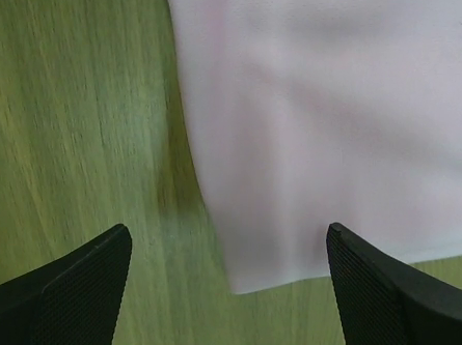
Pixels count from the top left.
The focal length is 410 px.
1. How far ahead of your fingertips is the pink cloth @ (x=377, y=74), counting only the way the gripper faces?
5.1 centimetres.
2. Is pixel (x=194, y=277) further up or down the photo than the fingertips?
Down.
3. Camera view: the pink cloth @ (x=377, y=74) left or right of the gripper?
Right.
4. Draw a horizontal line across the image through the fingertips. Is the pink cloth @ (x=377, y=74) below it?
No.
